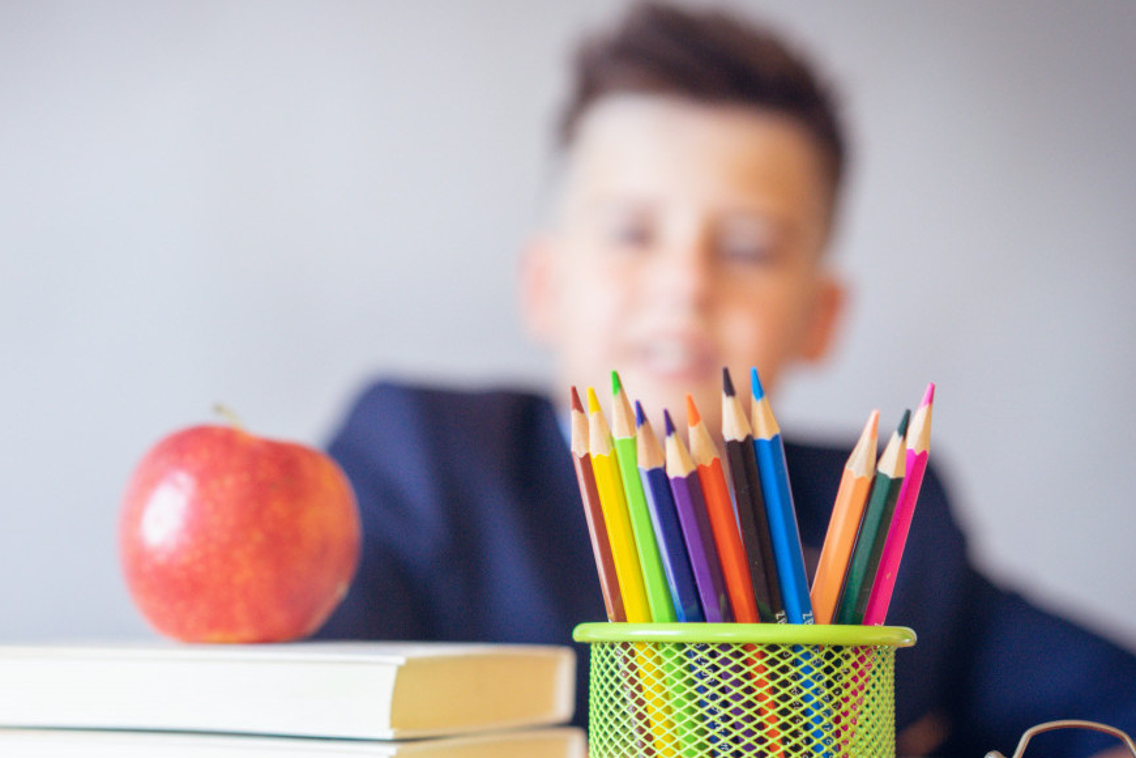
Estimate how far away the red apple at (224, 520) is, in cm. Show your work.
Edges: (116, 532), (361, 532)
Real span ≈ 9.6 cm
Span in pixels = 361 - 116 = 245 px
Focal length ≈ 1260 px
Depth = focal length · real span / span in pixels = 1260 · 9.6 / 245 = 49.4 cm
